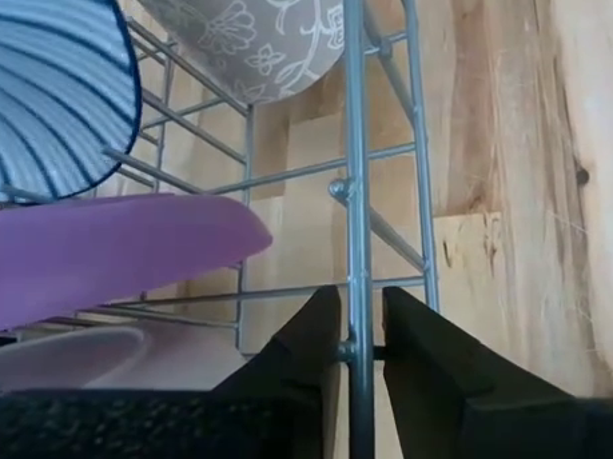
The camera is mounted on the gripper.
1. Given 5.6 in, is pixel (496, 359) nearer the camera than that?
Yes
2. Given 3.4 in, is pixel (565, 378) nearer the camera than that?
No
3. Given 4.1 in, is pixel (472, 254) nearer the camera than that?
No
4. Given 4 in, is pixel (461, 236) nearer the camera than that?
No
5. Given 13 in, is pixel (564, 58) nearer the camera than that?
Yes
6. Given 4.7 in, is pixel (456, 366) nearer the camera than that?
Yes
